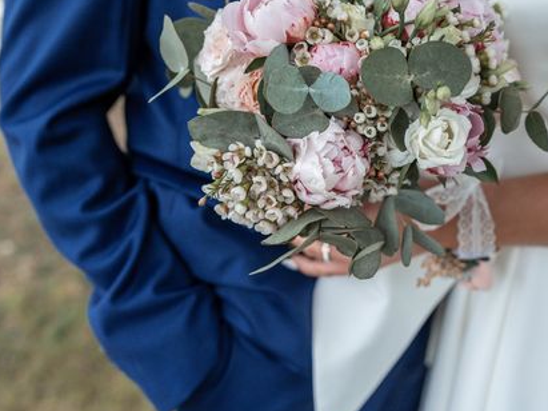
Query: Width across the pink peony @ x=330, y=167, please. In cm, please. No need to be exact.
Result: 6
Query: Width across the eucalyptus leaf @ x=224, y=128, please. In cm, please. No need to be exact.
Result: 3
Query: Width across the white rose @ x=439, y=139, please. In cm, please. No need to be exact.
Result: 5
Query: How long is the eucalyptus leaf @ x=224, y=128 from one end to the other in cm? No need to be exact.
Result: 5
